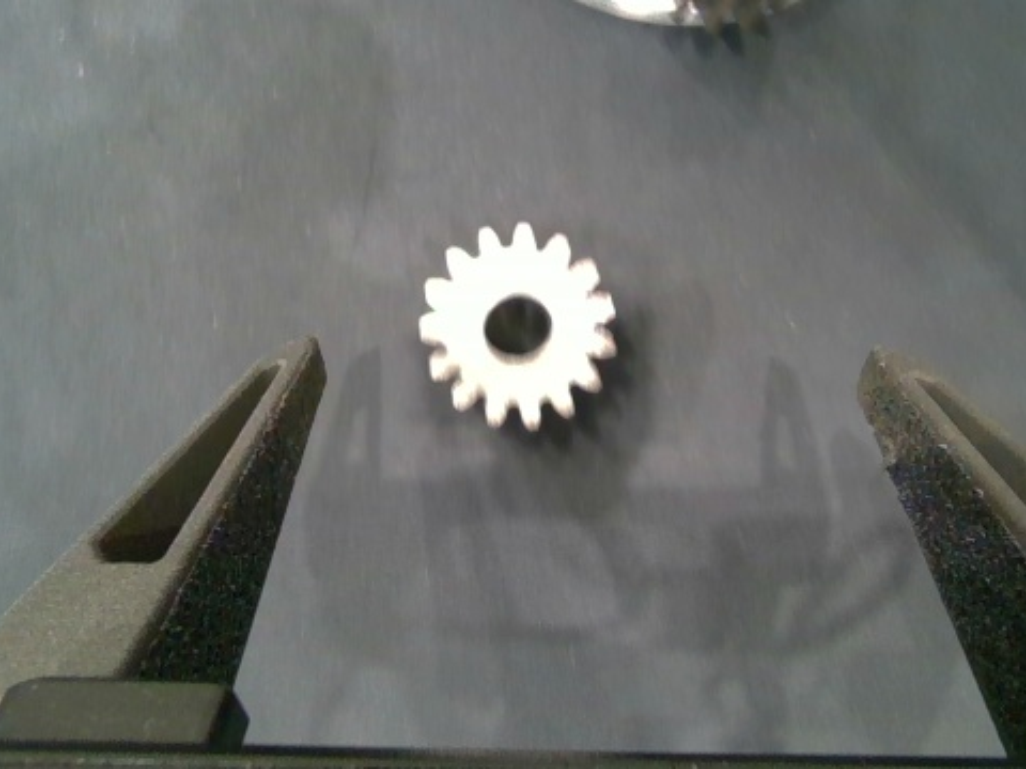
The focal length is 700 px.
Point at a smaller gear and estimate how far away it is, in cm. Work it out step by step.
Pixel: (514, 323)
Opposite edges: (483, 229), (544, 402)
Size in the image = √((544 - 483)² + (402 - 229)²) = 183 px
True size ≈ 4.0 cm
Distance from the camera = focal length × true size / size in the image = 700 × 4.0 / 183 = 15.3 cm
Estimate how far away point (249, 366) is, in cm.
17.1
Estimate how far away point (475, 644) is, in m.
0.181
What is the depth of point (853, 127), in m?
0.176
